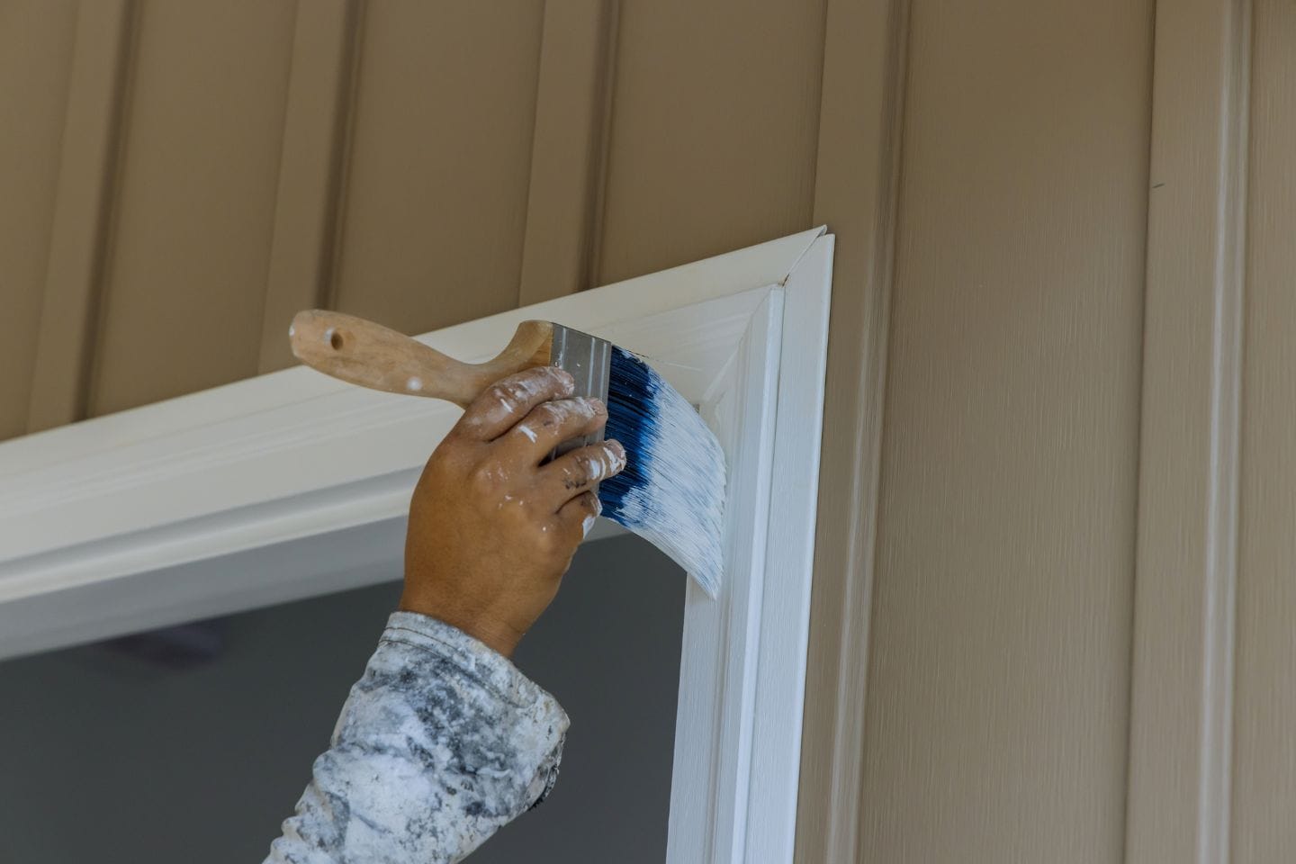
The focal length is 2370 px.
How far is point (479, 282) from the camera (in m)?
1.426
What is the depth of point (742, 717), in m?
1.188
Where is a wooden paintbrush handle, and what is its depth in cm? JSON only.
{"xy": [407, 356], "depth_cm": 110.4}
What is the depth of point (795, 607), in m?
1.194
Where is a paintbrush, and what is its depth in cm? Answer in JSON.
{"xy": [599, 368], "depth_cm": 116.4}
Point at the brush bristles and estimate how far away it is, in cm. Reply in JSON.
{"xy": [664, 471], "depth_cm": 119.3}
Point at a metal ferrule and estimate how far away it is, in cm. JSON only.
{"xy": [583, 371], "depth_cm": 116.0}
